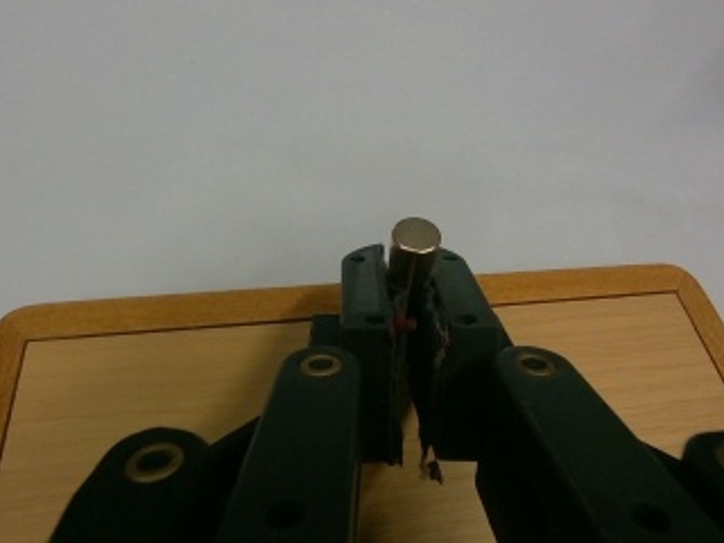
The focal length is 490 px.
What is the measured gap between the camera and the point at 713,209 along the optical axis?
17.5 cm

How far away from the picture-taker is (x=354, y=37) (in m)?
0.207

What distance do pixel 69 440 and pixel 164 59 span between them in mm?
149

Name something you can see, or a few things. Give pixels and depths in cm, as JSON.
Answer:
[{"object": "small metal cylinder", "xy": [415, 250], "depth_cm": 8.2}]

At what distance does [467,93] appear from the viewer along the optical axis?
0.195 metres

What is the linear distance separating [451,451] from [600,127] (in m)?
0.162

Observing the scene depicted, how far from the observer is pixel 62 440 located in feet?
0.305

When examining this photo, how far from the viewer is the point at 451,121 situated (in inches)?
7.29

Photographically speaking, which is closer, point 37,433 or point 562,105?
point 37,433

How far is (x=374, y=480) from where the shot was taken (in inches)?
3.57

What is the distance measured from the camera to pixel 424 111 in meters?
0.187

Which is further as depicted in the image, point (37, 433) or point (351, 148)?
point (351, 148)

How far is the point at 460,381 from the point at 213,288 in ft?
0.280

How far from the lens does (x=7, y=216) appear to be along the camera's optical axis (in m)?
0.143

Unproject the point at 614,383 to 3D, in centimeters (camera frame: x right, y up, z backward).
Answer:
(5.7, -2.5, -11.1)

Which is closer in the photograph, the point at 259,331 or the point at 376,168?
the point at 259,331

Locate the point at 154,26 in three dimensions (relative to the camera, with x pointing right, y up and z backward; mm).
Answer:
(-84, 100, -198)

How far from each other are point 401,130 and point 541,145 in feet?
0.173
